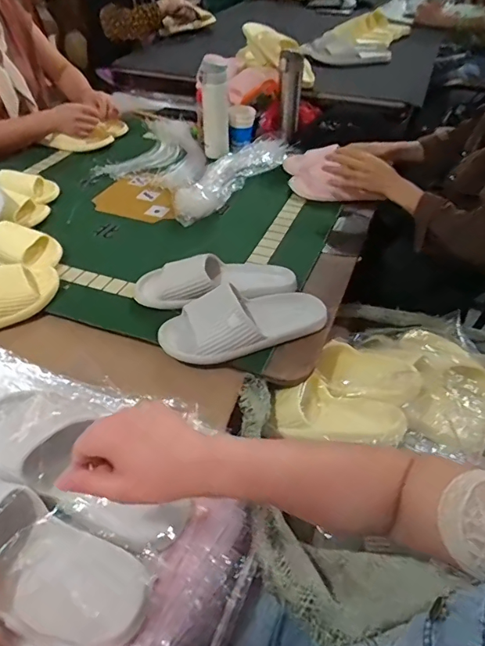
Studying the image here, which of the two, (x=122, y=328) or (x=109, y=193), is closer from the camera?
(x=122, y=328)

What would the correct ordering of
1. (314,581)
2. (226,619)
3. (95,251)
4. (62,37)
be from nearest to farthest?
(226,619), (314,581), (95,251), (62,37)

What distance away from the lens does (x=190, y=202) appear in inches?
38.70

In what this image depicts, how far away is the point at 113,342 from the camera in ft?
2.370

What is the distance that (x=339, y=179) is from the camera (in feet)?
3.302

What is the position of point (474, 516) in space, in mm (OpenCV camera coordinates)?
(173, 145, 348)

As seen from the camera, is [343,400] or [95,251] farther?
[95,251]

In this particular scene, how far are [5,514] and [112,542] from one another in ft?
0.347

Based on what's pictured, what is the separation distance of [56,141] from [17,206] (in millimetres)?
413

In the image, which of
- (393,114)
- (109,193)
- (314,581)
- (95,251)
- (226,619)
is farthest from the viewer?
(393,114)

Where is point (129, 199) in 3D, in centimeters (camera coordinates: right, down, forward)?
(-26.3, -28.9, 108.3)

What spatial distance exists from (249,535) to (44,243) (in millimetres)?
655

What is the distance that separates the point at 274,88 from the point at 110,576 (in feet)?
4.020

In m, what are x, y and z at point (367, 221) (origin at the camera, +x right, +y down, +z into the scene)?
(0.274, -0.223, 1.022)

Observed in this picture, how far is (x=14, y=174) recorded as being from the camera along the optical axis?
3.394 feet

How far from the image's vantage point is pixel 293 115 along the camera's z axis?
1.314 meters

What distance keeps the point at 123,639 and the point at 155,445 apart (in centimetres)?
18.5

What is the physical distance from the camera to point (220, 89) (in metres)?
1.140

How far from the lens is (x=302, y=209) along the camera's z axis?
1.054m

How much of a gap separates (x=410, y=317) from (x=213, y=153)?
67.7 centimetres

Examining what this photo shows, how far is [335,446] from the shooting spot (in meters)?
0.438

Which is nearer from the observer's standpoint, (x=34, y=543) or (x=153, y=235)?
(x=34, y=543)

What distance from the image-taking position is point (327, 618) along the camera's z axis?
1.552 feet
